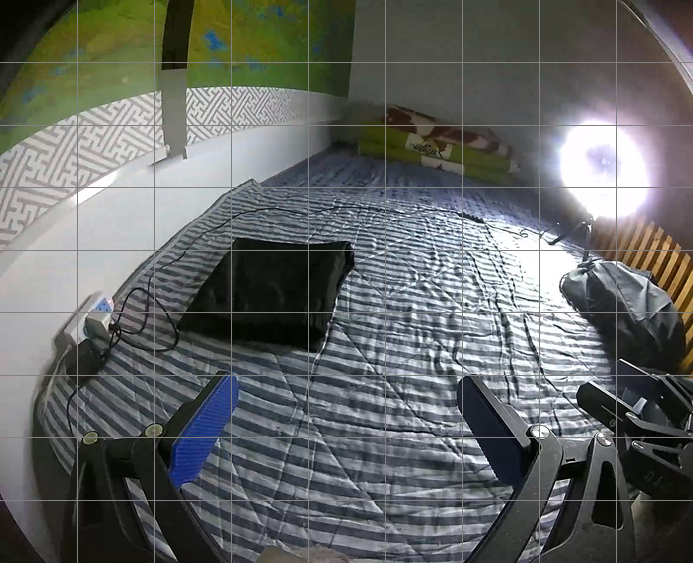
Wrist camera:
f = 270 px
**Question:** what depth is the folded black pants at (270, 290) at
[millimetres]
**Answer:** 400 mm

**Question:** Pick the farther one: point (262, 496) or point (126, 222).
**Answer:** point (126, 222)

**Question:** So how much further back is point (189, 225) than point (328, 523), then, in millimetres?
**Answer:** 388 mm

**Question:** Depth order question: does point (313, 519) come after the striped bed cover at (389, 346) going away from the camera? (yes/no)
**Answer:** no

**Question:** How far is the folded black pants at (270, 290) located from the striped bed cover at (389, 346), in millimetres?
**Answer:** 197 mm

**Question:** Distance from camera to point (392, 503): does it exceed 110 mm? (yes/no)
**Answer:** yes

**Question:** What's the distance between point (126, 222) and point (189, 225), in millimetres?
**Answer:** 199 mm

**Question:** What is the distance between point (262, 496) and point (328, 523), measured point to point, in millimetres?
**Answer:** 70 mm

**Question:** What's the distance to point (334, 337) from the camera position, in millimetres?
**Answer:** 363 mm

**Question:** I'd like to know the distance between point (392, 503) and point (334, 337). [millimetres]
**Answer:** 226 mm

